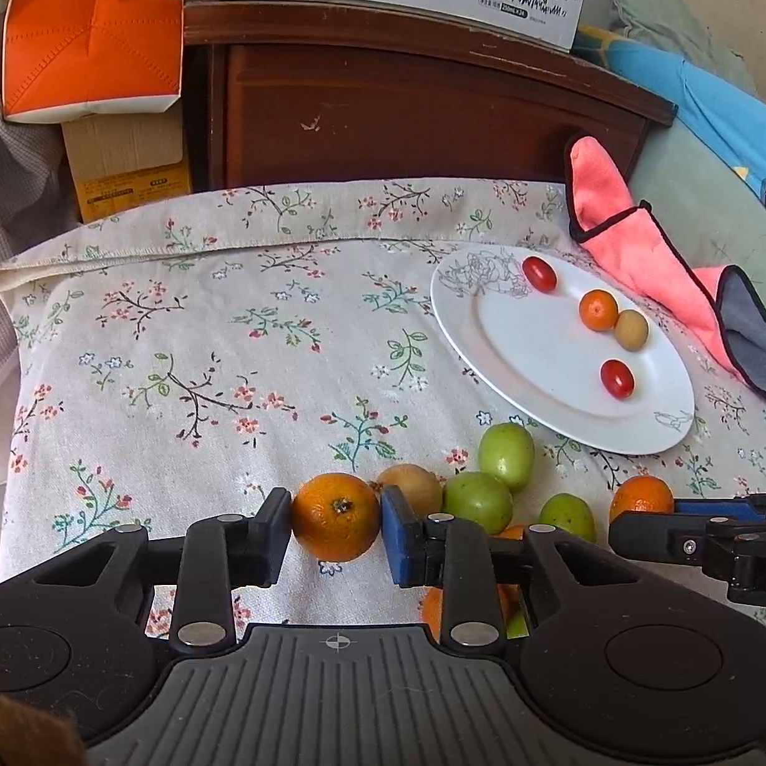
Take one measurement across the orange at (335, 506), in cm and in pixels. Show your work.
True span ≈ 2.8 cm
Endpoints: (335, 473), (335, 562)
Span in the image = 562 - 473 = 89 px
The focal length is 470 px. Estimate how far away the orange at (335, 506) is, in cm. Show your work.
Depth = focal length × true span / span in the image = 470 × 2.8 / 89 = 14.8 cm
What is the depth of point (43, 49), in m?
0.256
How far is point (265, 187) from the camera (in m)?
0.319
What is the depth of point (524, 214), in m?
0.380
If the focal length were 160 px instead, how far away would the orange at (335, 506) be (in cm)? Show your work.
Depth = focal length × true span / span in the image = 160 × 2.8 / 89 = 5.0 cm
